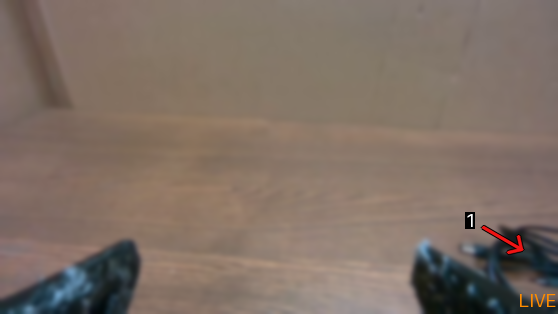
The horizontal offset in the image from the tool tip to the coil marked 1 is 9 inches to the right.
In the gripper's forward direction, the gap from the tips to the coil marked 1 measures 5 inches.
